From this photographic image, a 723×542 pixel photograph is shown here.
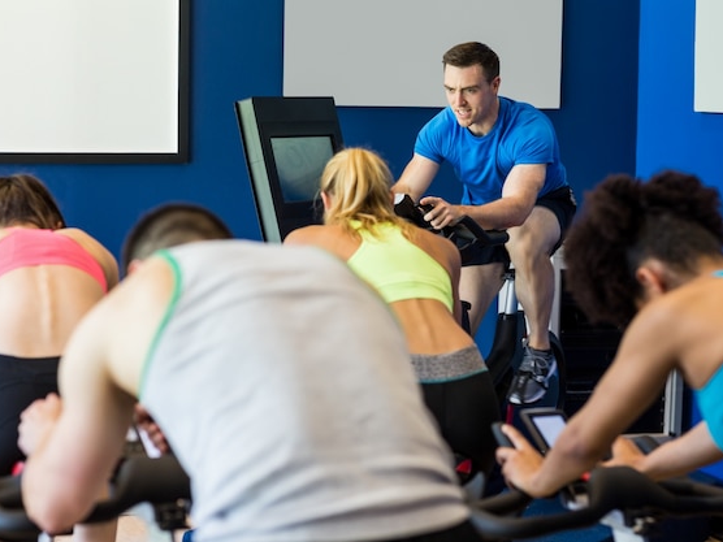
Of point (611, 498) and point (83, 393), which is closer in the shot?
point (83, 393)

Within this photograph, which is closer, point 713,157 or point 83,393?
point 83,393

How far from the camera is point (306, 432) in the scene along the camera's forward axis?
281 centimetres

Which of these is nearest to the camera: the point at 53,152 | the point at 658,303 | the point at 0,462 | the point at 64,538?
the point at 658,303

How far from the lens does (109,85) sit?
919 cm

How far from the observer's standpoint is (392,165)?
396 inches

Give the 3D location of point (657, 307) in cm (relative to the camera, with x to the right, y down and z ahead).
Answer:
(47, 6, 360)

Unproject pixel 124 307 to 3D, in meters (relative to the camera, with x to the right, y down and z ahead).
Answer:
(-0.31, 0.05, 2.99)

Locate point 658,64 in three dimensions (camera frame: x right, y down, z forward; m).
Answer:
(1.08, -0.75, 8.31)

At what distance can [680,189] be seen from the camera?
3885mm

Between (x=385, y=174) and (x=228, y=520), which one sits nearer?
(x=228, y=520)

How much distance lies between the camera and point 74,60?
9071 mm

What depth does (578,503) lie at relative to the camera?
13.2 feet

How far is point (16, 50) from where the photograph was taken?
8930mm

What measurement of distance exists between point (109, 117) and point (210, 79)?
0.50 meters

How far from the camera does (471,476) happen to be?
5.25 meters

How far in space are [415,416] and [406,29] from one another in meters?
7.01

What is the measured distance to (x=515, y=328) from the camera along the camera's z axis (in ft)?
27.0

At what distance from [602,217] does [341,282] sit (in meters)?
0.85

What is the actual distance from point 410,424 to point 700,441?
1.21m

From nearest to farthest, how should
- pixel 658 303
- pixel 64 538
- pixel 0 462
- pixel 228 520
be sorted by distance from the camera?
pixel 228 520, pixel 658 303, pixel 0 462, pixel 64 538

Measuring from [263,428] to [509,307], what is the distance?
5.56 m

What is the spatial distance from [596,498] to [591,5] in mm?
6716
